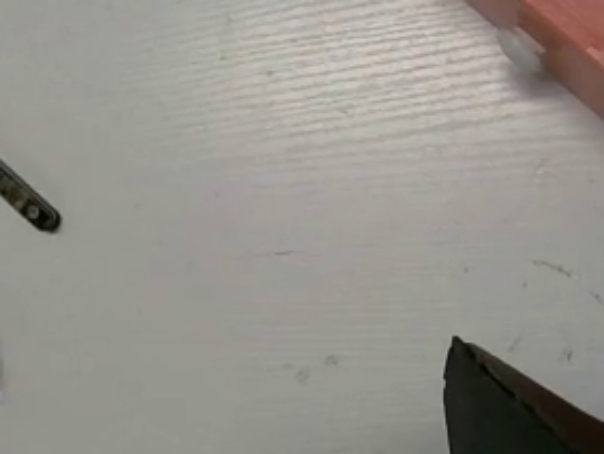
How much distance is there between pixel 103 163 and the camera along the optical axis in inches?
15.83

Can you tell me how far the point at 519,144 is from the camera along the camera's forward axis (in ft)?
1.165

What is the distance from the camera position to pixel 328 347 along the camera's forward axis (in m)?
0.376

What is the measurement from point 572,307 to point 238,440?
0.525 ft

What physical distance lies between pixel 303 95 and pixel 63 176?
0.126m

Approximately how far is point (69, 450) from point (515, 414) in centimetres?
34.3

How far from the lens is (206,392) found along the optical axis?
1.282 feet

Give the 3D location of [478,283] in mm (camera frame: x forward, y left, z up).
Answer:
(360, -74, -24)

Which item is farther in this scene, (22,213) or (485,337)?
(22,213)

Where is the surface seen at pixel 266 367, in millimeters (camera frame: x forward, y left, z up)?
(383, 17, -65)

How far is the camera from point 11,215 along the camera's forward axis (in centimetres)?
41.5

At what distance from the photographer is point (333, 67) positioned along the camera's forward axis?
0.374m

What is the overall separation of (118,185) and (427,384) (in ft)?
0.561

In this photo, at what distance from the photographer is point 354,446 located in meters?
0.374

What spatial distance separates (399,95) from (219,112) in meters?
0.082

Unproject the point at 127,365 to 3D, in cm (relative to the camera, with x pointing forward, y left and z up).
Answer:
(40.1, 8.5, -6.7)

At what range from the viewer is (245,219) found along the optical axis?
1.263 feet

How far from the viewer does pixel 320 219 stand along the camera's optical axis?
1.235 feet

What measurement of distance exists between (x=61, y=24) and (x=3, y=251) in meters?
0.116
